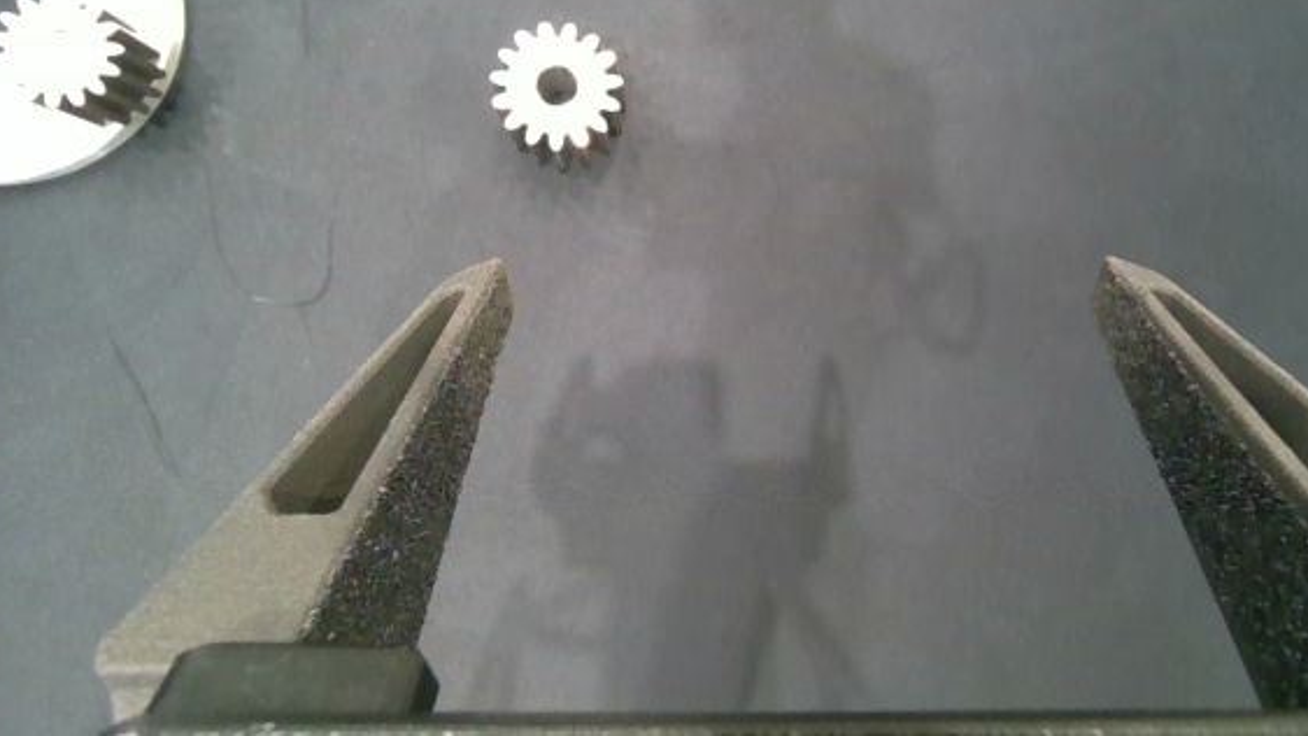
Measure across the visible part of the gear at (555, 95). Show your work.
Actual size ~ 4.7 cm
Edge pixels: (500, 118), (612, 73)
Apparent size = sqrt((612 - 500)**2 + (118 - 73)**2) = 121 px
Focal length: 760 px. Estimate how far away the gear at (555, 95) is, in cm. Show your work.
Depth = focal length * actual size / apparent size = 760 * 4.7 / 121 = 29.5 cm
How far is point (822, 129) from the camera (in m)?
0.333
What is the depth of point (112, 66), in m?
0.271
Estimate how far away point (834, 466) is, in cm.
32.8
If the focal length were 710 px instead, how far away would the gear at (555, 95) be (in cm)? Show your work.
Depth = focal length * actual size / apparent size = 710 * 4.7 / 121 = 27.6 cm
